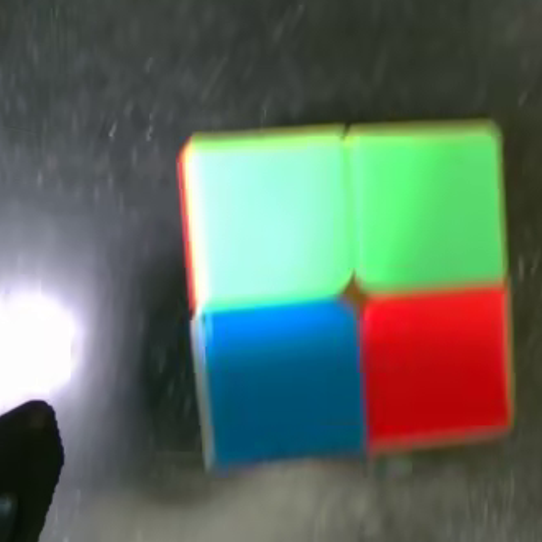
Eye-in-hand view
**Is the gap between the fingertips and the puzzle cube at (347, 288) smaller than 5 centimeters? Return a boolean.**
True

